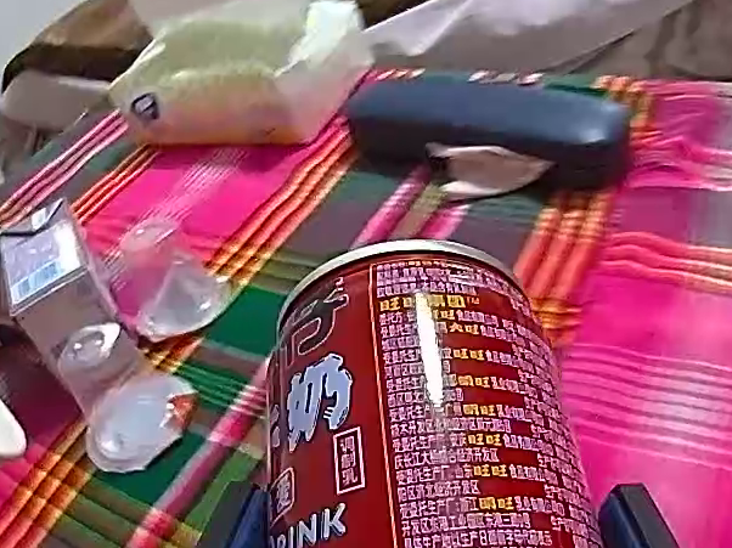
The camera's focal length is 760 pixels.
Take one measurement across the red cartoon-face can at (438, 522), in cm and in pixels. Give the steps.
True size ≈ 4.4 cm
Edges: (269, 541), (592, 506)
Apparent size = √((592 − 269)² + (541 − 506)²) = 325 px
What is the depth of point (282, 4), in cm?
37.7
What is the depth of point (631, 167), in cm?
31.9
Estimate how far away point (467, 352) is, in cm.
10.6
